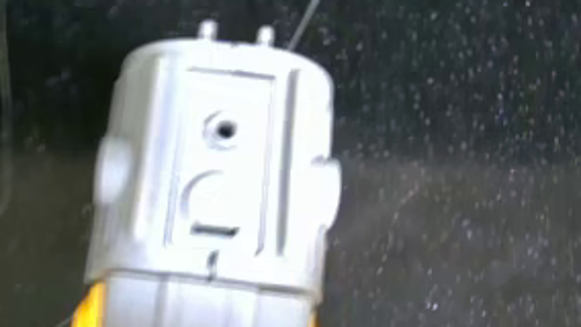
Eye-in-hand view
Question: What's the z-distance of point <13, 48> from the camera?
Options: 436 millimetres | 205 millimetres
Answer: 205 millimetres

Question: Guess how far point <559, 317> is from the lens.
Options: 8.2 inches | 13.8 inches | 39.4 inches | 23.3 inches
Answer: 8.2 inches

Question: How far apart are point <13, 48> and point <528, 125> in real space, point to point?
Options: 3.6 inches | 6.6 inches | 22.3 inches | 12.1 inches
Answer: 6.6 inches

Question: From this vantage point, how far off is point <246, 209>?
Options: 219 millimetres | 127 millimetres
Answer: 127 millimetres

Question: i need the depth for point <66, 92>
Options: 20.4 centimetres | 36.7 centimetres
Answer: 20.4 centimetres

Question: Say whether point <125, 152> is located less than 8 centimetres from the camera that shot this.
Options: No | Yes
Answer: No

